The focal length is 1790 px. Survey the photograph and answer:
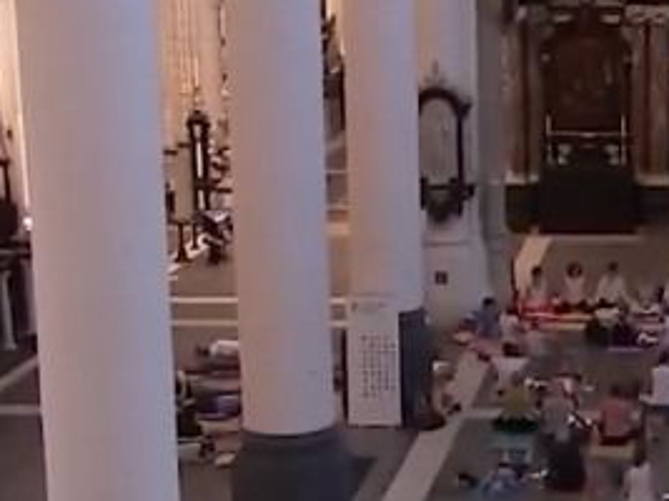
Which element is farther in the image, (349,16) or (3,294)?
(3,294)

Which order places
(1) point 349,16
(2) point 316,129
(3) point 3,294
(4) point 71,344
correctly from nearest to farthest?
(4) point 71,344
(2) point 316,129
(1) point 349,16
(3) point 3,294

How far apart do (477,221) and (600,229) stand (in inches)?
210

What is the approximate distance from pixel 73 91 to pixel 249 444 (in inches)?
191

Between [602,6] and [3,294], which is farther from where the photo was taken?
[602,6]

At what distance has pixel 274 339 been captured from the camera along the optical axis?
12365mm

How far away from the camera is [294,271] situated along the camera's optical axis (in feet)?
40.0

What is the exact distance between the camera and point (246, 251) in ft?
39.9

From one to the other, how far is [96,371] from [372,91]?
759 centimetres

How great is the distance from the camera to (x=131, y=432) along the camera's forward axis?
8728 mm

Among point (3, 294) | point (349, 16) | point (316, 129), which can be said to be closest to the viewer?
point (316, 129)

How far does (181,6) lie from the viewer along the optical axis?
27.6m

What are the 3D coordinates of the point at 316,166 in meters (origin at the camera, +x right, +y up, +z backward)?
(-0.11, 0.56, -12.10)

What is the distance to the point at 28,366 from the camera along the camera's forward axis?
1926 cm

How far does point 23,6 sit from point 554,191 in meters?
18.5

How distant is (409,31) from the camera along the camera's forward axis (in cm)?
1600

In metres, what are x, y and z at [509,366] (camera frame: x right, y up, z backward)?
(1.77, -1.17, -17.93)

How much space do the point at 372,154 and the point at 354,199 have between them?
49 cm

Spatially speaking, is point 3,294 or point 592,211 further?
point 592,211

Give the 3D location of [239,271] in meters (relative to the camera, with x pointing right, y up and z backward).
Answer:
(-0.64, -0.15, -12.35)

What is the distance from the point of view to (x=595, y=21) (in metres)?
26.0

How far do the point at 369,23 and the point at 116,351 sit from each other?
767 cm

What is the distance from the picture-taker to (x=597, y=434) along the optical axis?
15.5 meters
